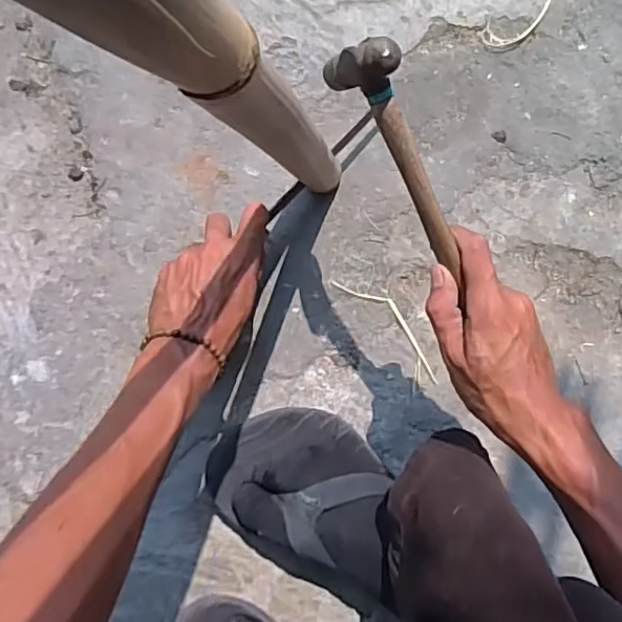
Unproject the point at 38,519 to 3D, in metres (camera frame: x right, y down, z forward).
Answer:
(-0.134, 0.103, 0.379)

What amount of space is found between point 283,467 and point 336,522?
2.64 inches

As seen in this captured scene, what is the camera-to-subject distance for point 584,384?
23.47 inches

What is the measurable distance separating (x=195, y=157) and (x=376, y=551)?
39.2cm

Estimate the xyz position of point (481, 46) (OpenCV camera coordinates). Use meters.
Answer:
(0.179, -0.277, 0.557)

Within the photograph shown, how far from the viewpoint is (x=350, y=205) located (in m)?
0.591

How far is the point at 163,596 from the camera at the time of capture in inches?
25.68

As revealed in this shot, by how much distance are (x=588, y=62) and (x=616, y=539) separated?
454 millimetres

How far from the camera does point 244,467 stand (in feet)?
1.962

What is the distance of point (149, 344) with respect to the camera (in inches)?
19.63

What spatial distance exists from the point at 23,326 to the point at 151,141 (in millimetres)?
205

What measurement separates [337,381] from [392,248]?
143 millimetres

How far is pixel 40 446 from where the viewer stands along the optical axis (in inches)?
25.19

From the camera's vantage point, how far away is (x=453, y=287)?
1.326ft

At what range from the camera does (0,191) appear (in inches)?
24.54

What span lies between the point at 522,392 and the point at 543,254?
25.0 cm

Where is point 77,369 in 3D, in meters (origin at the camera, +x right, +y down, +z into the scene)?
(-0.201, 0.043, 0.627)

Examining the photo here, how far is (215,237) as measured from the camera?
53.6 cm
